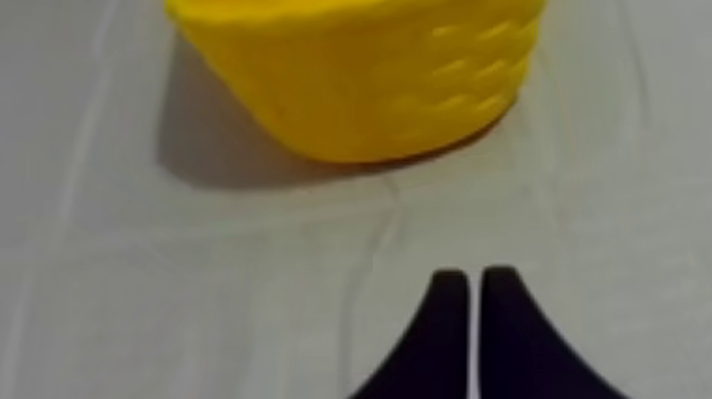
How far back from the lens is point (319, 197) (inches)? ~14.8 in
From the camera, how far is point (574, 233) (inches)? ~13.1 in
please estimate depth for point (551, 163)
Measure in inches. ~14.3 in
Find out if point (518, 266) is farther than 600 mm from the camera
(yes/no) no
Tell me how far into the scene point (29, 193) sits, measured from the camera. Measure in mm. ~426 mm
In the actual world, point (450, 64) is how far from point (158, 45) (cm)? ~26.1 cm
